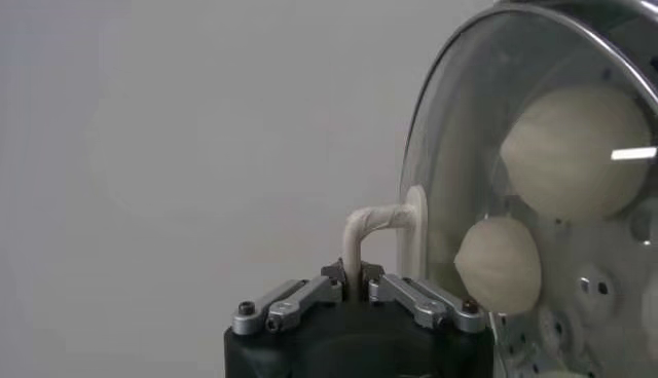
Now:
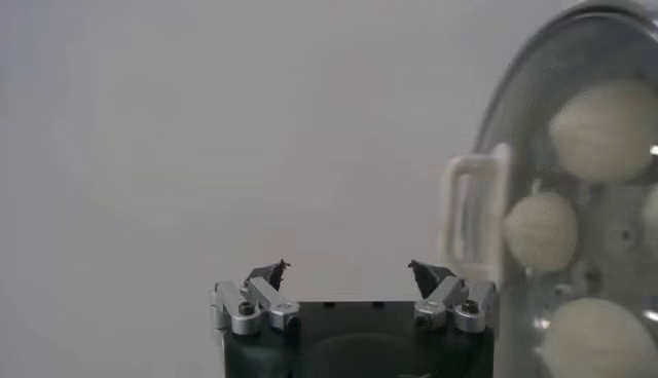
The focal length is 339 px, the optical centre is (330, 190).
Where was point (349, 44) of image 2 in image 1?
[244, 42]
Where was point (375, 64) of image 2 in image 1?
[280, 62]
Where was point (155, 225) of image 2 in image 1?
[39, 295]
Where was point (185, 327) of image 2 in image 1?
out of view
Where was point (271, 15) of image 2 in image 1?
[142, 16]
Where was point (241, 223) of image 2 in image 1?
[149, 274]
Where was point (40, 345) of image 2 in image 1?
out of view
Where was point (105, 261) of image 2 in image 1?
out of view
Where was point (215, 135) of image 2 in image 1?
[95, 174]
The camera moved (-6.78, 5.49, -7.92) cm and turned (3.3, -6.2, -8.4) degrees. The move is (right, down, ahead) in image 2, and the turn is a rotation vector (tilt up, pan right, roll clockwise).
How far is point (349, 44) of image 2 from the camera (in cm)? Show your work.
Same point in image 1: (244, 42)
Lens distortion: small
With the camera's turn undone = (244, 42) rotated by (-3.3, 6.2, 8.4) degrees = (304, 59)
Parallax in x = 304 − 349 = -45 px
Pixels from centre = 304 − 330 = -26 px
Depth = (focal length × move right − pixels from centre × move ahead) ÷ parallax = (339 × (-6.78) − (-26) × (-7.92)) ÷ (-45) = (-2298.42 − 205.92) ÷ (-45) = -2504.34 ÷ (-45) = 55.7 cm
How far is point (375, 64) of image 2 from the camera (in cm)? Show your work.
Same point in image 1: (280, 62)
Lens distortion: small
With the camera's turn undone = (280, 62) rotated by (-3.3, 6.2, 8.4) degrees = (335, 82)
Parallax in x = 335 − 375 = -40 px
Pixels from centre = 335 − 330 = 5 px
Depth = (focal length × move right − pixels from centre × move ahead) ÷ parallax = (339 × (-6.78) − 5 × (-7.92)) ÷ (-40) = (-2298.42 − (-39.6)) ÷ (-40) = -2258.82 ÷ (-40) = 56.5 cm
